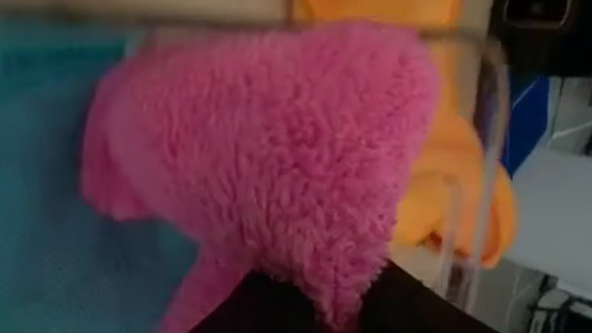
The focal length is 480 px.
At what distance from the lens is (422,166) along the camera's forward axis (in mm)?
280

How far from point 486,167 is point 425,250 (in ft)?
0.292

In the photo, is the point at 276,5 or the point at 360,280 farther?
the point at 276,5

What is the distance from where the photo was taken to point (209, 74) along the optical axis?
9.0 cm

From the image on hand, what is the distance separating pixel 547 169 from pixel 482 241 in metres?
2.560

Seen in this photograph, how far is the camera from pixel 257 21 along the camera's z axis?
0.654ft

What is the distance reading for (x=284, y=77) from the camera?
0.087 metres

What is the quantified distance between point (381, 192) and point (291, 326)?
31 millimetres

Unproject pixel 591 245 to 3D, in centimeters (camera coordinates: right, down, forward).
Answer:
(147.5, 39.7, 240.3)

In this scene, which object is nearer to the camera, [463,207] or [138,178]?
[138,178]

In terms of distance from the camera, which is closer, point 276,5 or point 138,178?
point 138,178

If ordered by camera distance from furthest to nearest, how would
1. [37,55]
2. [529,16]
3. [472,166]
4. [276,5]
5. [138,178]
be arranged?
[529,16], [472,166], [276,5], [37,55], [138,178]

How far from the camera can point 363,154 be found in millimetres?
83

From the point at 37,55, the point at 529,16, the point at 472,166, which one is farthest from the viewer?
the point at 529,16

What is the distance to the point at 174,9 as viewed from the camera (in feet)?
0.554

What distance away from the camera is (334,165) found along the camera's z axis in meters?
0.082

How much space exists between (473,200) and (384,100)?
0.821 ft

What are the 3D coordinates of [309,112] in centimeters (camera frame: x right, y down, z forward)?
(0.2, -1.0, 8.4)

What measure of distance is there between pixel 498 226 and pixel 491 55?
0.142m

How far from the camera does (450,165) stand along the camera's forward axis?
0.970 ft

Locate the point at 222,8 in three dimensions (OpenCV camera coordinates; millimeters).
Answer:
(-29, -62, 184)

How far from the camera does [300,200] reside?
0.082 meters

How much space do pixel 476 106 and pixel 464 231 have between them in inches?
4.57
